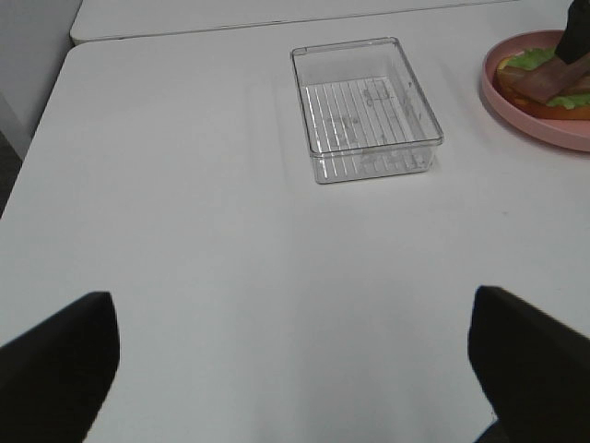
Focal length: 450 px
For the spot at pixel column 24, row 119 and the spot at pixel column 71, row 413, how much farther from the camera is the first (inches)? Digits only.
18.2

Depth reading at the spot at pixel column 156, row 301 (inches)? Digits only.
15.8

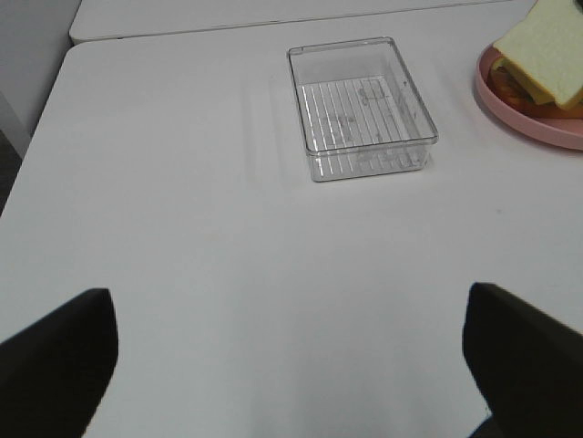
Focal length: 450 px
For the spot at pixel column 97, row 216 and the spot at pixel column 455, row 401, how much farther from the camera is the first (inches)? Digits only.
5.2

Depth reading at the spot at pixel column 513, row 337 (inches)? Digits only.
3.9

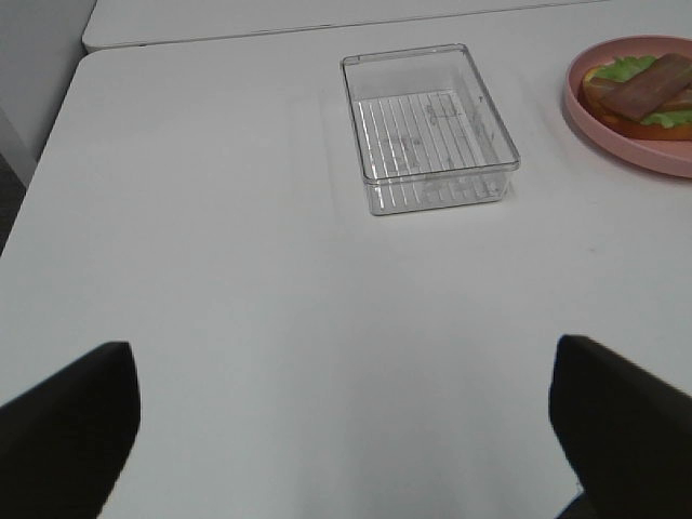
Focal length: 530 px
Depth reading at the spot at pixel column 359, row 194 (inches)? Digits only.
19.7

